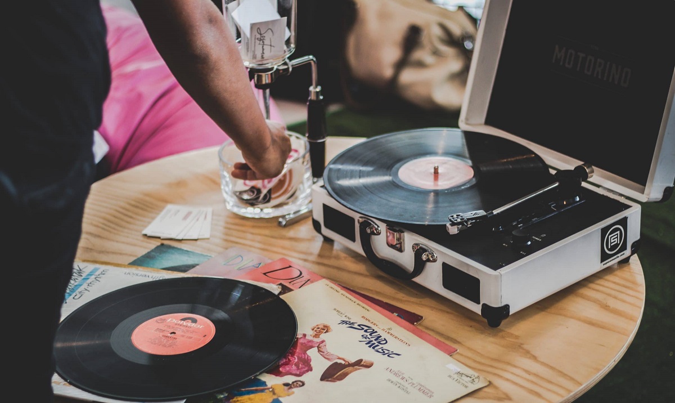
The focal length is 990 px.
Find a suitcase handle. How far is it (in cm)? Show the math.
Location: (388, 264)
Edges: (359, 234), (423, 269)
Span in pixels = √((423 − 359)² + (269 − 234)²) = 73 px
True span ≈ 9.4 cm
Depth = focal length × true span ÷ span in pixels = 990 × 9.4 ÷ 73 = 127.5 cm
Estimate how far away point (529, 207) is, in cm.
126.1
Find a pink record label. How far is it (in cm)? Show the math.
Location: (172, 334)
Edges: (131, 339), (215, 328)
Span in pixels = √((215 − 131)² + (339 − 328)²) = 85 px
True span ≈ 9.8 cm
Depth = focal length × true span ÷ span in pixels = 990 × 9.8 ÷ 85 = 114.1 cm
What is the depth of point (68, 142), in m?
0.87
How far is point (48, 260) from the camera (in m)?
0.88
